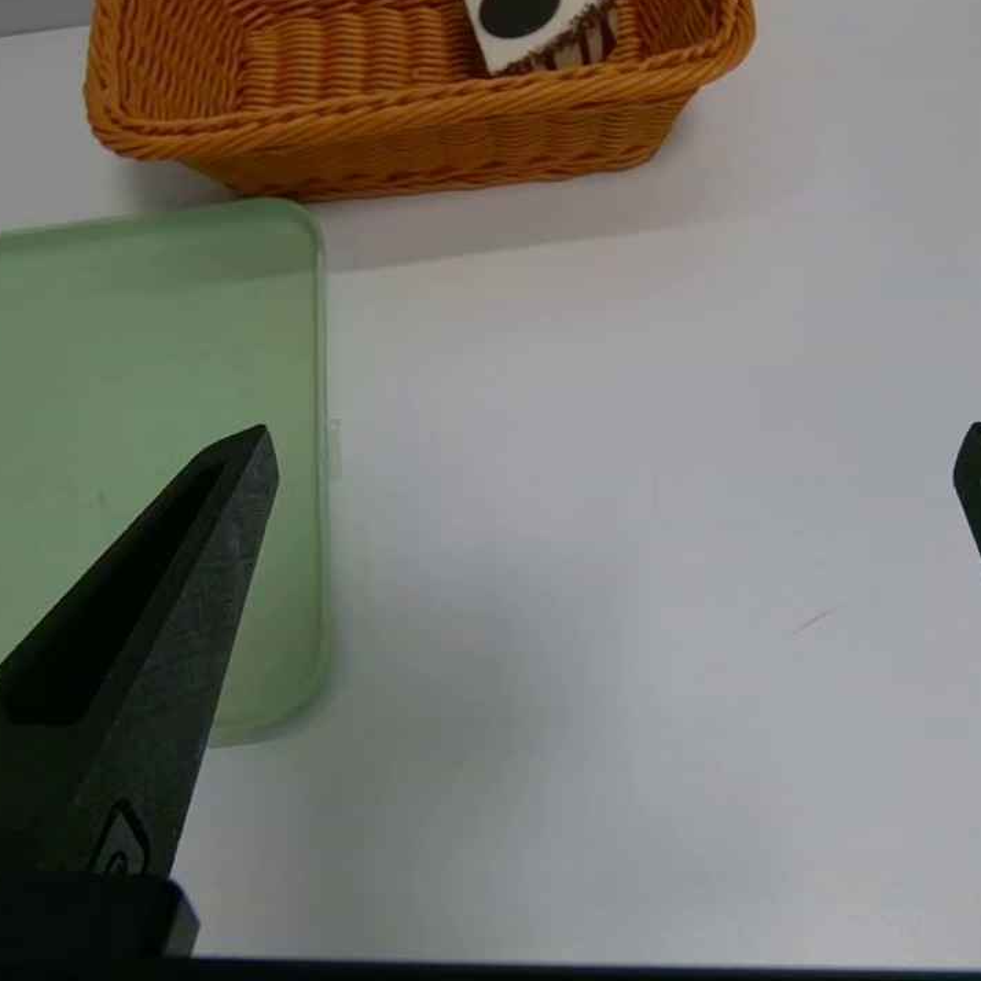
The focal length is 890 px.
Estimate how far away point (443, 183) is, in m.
0.46
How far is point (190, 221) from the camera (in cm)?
46.3
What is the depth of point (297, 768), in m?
0.36
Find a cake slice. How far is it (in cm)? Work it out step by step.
Position in the image: (544, 35)
Endpoints: (476, 33), (616, 33)
Size in the image = 616 - 476 = 140 px
Physical size ≈ 6.8 cm
Depth = focal length * physical size / size in the image = 890 * 6.8 / 140 = 43.2 cm
